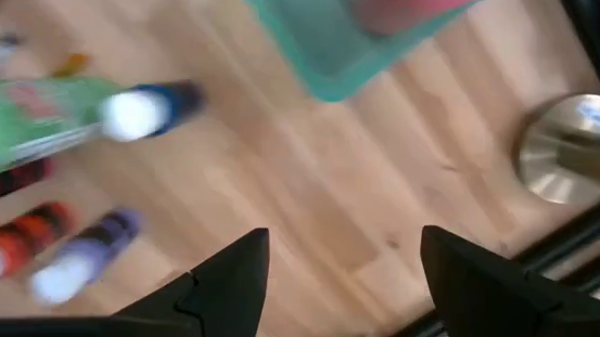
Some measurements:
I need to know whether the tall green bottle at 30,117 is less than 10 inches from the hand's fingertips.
yes

